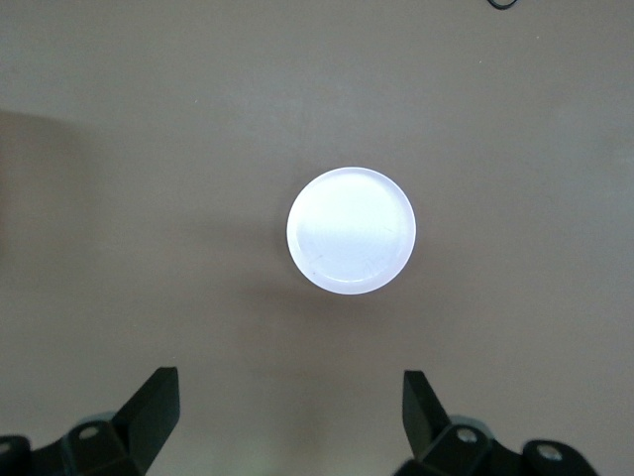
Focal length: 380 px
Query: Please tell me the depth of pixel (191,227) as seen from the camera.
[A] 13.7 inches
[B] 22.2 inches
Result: B
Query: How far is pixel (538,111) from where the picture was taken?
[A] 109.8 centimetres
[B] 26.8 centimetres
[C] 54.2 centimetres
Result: C
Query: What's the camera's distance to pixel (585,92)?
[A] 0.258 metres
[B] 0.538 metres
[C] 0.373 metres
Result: B
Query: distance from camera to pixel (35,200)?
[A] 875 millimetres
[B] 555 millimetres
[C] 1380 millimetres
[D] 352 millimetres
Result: B
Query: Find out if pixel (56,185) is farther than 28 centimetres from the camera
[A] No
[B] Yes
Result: B
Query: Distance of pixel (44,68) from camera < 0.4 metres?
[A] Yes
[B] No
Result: B
